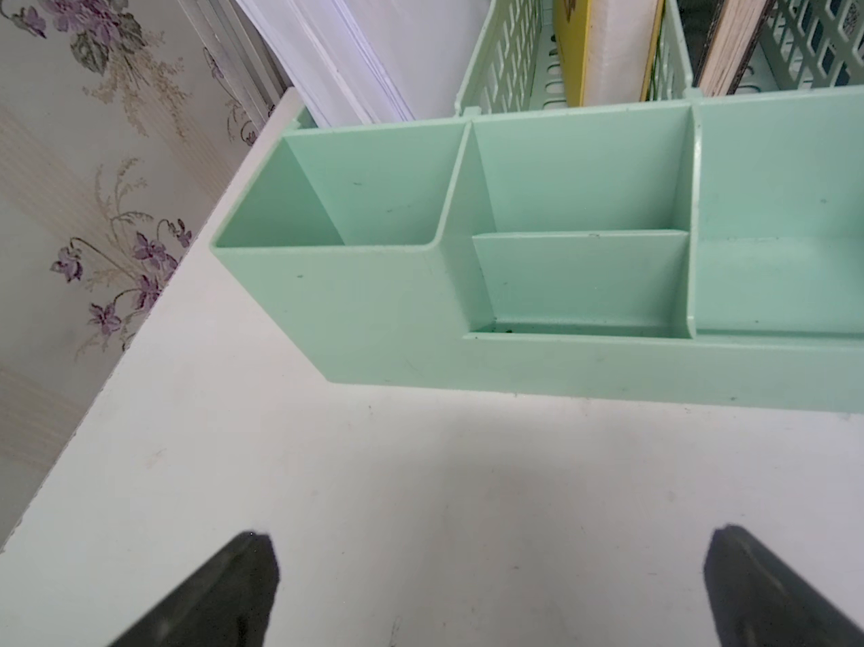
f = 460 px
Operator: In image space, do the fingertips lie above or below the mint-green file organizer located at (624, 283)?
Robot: The fingertips appear below the mint-green file organizer located at (624, 283) in the photo.
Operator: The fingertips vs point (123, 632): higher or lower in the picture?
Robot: In the picture, the fingertips appear higher than point (123, 632).
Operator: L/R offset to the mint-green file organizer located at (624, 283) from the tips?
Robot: Just about 2.0 inches to the right.
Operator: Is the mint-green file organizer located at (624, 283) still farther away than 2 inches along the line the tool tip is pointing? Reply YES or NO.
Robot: YES
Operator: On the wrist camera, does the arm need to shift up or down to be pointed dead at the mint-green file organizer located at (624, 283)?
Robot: Needs to go up.
